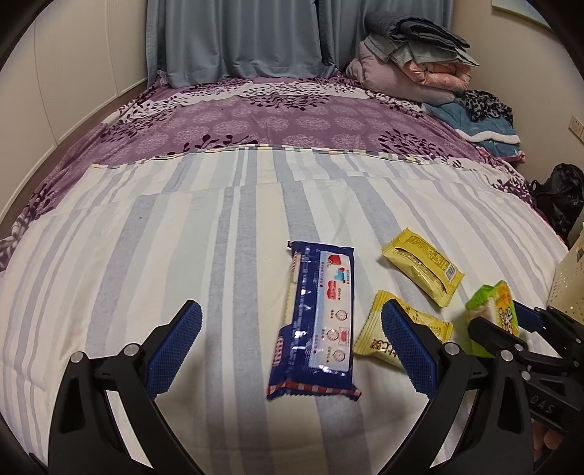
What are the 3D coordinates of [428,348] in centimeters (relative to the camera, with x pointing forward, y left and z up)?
(6.6, -5.3, -4.1)

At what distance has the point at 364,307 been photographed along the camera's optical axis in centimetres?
15.9

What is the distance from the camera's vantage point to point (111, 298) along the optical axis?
0.494ft

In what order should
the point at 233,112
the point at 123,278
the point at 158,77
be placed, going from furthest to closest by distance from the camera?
the point at 158,77 > the point at 233,112 > the point at 123,278

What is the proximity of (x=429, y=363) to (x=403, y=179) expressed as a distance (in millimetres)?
304

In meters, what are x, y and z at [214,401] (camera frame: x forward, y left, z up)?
(0.109, 0.047, -0.102)

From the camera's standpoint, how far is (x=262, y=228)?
0.217 metres

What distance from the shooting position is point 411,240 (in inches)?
7.46

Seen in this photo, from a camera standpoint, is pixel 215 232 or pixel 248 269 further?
pixel 215 232

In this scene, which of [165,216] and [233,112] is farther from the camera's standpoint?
[233,112]

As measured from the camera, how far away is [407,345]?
78 mm

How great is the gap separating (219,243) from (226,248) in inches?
0.41

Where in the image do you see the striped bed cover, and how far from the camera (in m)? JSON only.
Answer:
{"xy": [153, 234], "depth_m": 0.206}

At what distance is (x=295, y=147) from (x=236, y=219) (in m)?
0.293

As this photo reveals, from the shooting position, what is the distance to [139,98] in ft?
2.411

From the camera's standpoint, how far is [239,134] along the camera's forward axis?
1.643 ft

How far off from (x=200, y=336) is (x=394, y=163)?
49.9 cm

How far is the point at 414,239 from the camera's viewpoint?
0.629ft
